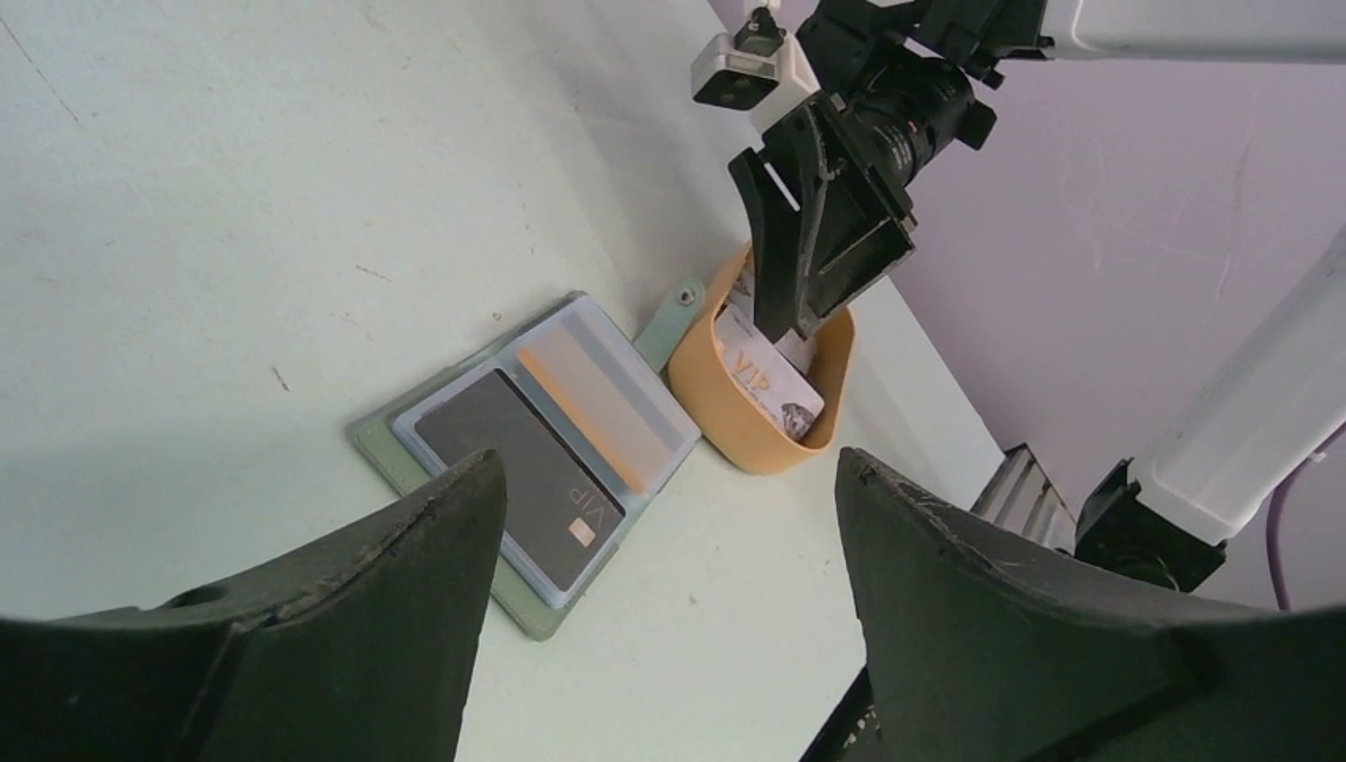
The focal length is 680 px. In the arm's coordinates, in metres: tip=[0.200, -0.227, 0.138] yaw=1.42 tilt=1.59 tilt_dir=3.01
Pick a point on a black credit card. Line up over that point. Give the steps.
Black credit card: pixel (562, 516)
Going straight down, the gripper lands at: (412, 636)
Gap right in the image ≈ 0.044 m
Gap up in the image ≈ 0.056 m
Image right, in the arm's axes = (cos(yaw), sin(yaw)) = (cos(1.42), sin(1.42)) = (0.150, 0.989)
Image up, in the arm's axes = (-sin(yaw), cos(yaw)) = (-0.989, 0.150)
Move = gap right × image right + gap up × image up = 0.044 × (0.150, 0.989) + 0.056 × (-0.989, 0.150) = (-0.049, 0.052) m
Goal = tip + move = (0.200, -0.227) + (-0.049, 0.052) = (0.151, -0.175) m
Length of the move = √((-0.049)² + 0.052²) = 0.071 m
Lined up before moving (within 0.02 m)? 0.071 ≥ 0.02, so no
